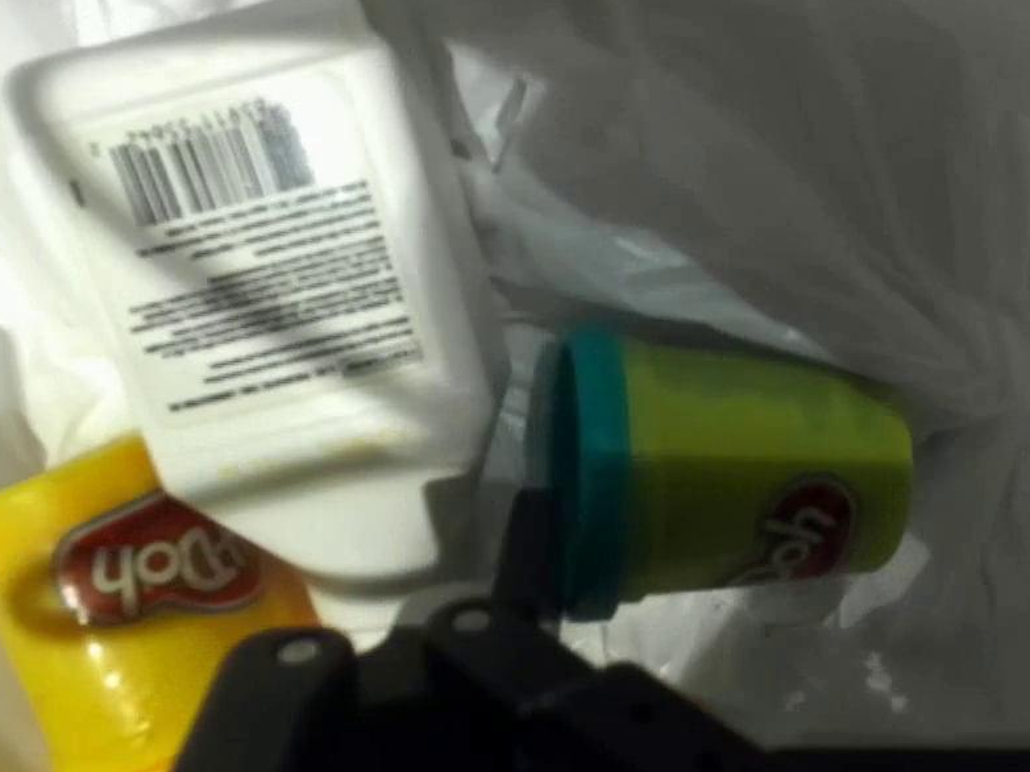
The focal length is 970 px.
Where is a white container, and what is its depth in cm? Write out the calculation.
Position in the image: (237, 145)
Edge pixels: (185, 25), (419, 587)
Size in pixels = sqrt((419 - 185)^2 + (587 - 25)^2) = 609 px
Physical size ≈ 9.2 cm
Depth = focal length * physical size / size in pixels = 970 * 9.2 / 609 = 14.7 cm
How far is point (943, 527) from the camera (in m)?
0.190
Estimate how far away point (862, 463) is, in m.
0.161
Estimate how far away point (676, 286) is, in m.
0.162
